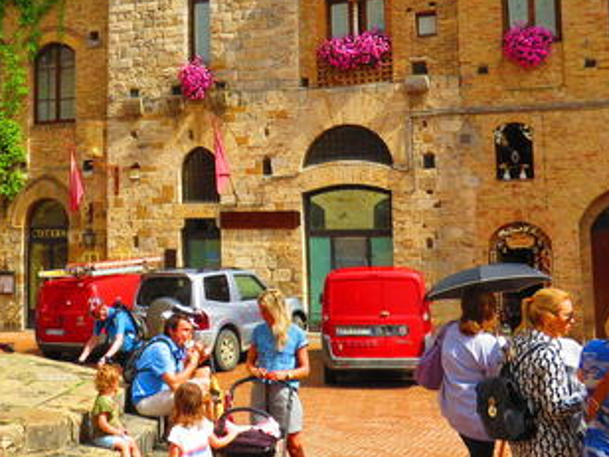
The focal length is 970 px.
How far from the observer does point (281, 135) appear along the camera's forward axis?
20162 millimetres

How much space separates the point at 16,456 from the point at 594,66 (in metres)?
14.1

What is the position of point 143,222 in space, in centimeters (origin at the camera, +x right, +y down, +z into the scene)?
(-352, -12, 2107)

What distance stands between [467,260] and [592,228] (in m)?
2.23

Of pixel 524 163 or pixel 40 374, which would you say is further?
pixel 524 163

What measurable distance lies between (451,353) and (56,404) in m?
3.66

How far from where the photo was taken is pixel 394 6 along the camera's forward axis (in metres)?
19.6

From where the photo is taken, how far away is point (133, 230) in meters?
21.2

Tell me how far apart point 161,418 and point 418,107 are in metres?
11.5

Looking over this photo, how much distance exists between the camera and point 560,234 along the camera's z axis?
18544 millimetres

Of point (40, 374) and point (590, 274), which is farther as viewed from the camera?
point (590, 274)

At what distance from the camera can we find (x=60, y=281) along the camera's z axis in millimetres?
16103

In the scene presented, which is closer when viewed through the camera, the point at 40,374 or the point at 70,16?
the point at 40,374

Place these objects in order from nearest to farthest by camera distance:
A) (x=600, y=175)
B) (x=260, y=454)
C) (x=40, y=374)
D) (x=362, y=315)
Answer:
(x=260, y=454) < (x=40, y=374) < (x=362, y=315) < (x=600, y=175)

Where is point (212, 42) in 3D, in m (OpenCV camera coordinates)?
(-1.96, -4.00, 20.56)

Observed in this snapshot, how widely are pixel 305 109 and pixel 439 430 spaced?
9.75m

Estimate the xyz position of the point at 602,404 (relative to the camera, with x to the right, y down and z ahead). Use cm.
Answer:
(143, 85, 519)

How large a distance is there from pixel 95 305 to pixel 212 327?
194 cm

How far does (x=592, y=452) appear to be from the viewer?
5.24 metres

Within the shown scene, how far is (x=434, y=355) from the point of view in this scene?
6.80 metres

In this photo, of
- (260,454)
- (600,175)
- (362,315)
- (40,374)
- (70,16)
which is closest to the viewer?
(260,454)

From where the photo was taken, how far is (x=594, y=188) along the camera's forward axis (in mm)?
18347

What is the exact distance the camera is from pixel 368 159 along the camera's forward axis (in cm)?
1984
